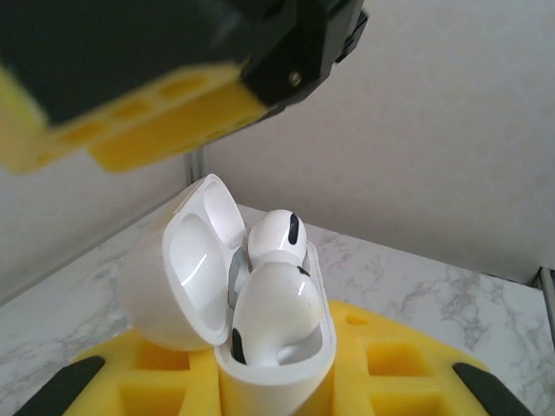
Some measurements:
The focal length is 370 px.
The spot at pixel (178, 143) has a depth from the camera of 5.1 in.
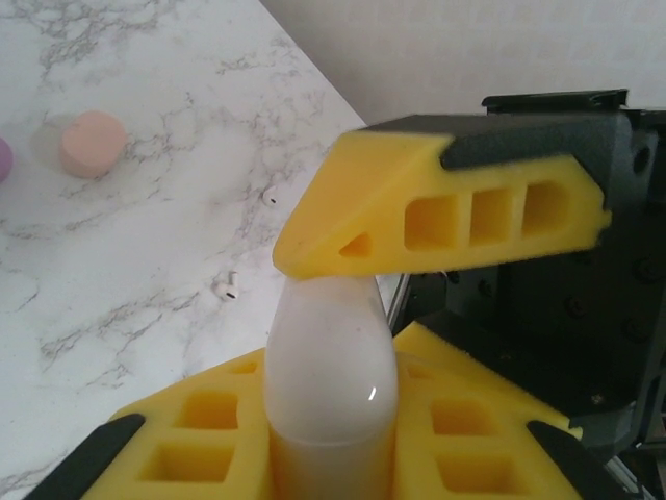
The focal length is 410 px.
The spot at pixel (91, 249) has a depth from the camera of 12.7 in.
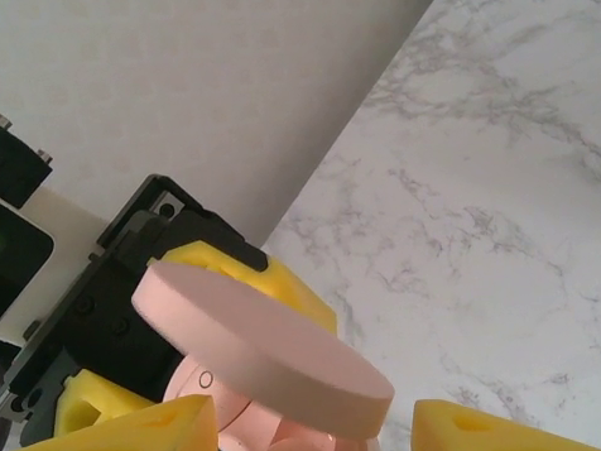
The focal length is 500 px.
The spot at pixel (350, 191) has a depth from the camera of 26.8 in.
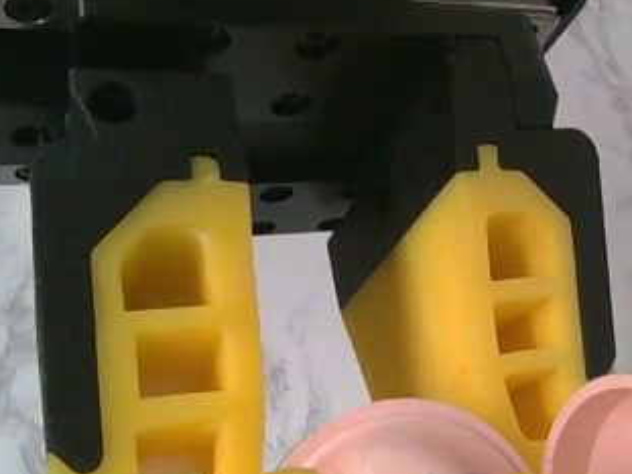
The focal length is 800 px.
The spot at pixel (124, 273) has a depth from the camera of 4.0 in.
